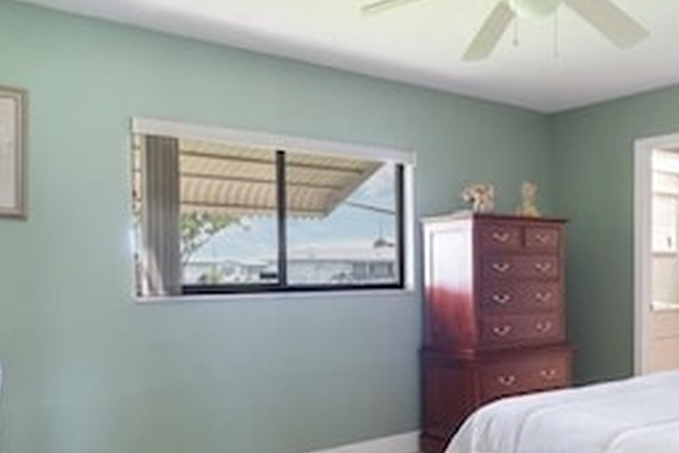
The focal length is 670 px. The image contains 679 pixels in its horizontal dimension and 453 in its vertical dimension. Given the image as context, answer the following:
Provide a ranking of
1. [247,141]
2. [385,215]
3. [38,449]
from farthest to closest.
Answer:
[385,215]
[247,141]
[38,449]

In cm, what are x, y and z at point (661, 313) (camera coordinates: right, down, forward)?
(268, 74, 531)

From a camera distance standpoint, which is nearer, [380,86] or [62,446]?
[62,446]

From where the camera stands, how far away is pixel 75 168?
3300 millimetres

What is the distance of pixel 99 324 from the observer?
3309 millimetres

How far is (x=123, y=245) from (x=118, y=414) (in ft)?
2.70

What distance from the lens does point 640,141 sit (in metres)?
4.51

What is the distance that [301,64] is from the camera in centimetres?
400

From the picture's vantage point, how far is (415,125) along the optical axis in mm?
4462

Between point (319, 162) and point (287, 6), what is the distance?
3.76ft

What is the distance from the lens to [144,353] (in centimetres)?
342

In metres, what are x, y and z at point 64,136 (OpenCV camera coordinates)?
(-1.25, -0.40, 3.28)

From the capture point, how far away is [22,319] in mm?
3119

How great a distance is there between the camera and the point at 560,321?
14.6 ft

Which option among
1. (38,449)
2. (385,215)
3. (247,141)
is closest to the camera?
(38,449)

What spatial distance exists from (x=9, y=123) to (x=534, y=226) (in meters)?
3.01

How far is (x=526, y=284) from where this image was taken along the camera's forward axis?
4.27m

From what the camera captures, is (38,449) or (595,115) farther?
(595,115)

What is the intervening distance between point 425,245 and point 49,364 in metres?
2.32

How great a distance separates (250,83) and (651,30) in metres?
2.11

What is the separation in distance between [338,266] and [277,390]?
87cm

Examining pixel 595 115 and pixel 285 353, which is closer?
pixel 285 353

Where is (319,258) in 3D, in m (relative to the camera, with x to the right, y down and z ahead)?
(-0.10, 0.21, 4.12)
